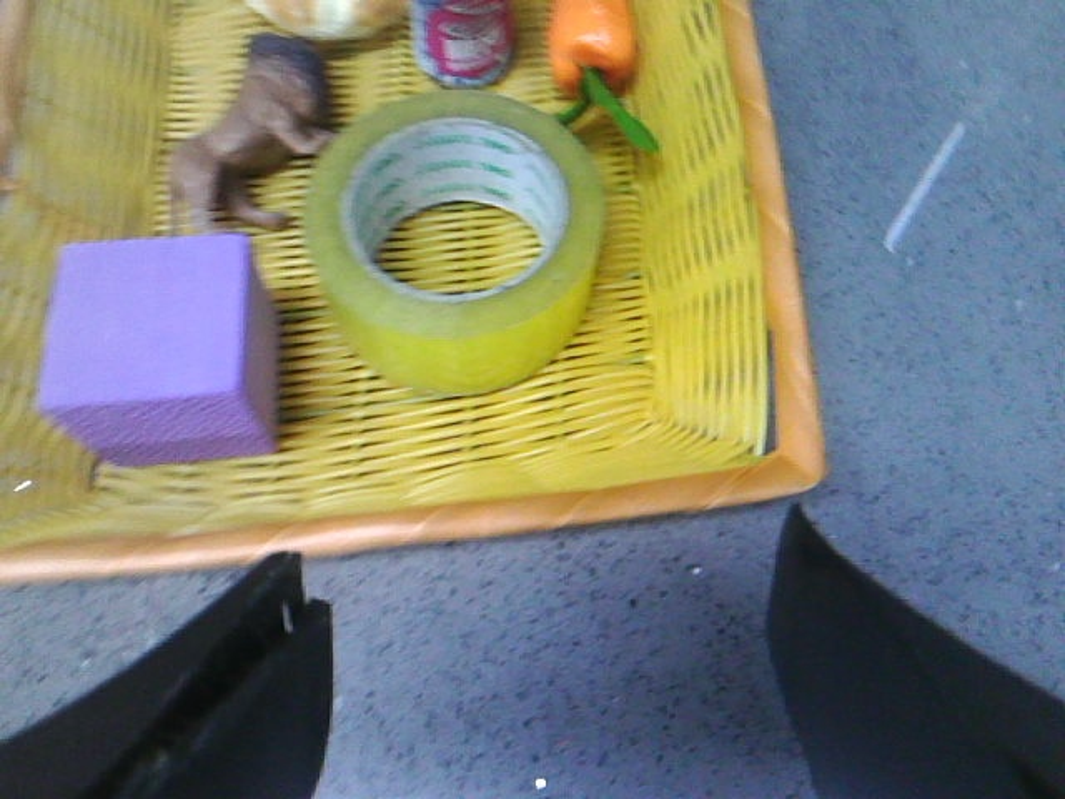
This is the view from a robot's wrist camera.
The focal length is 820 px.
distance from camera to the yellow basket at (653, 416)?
Close to 32 cm.
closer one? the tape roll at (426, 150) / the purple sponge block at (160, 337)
The purple sponge block, I think.
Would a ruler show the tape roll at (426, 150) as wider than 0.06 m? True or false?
True.
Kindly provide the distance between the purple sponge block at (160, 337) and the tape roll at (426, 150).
About 13 cm apart.
